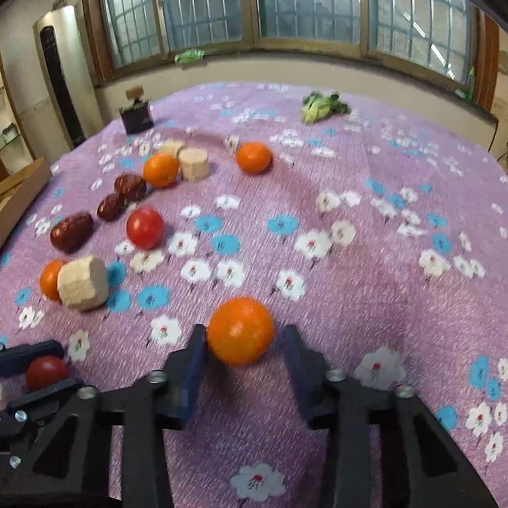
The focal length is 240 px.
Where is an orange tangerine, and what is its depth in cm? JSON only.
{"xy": [240, 330], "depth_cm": 10.6}
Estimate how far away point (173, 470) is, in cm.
8.5
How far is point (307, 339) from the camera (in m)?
0.126
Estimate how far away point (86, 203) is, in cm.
23.3
